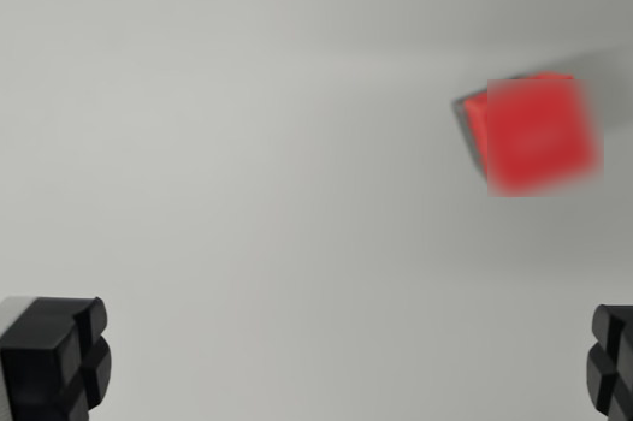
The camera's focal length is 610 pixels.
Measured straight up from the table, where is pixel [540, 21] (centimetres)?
It's 0 cm up.

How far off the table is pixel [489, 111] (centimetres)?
It's 11 cm up.

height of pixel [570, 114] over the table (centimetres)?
Its height is 11 cm.

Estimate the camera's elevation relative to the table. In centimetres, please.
The camera is at 45 cm.

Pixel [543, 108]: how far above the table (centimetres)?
It's 11 cm up.

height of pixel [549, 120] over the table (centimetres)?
Its height is 11 cm.

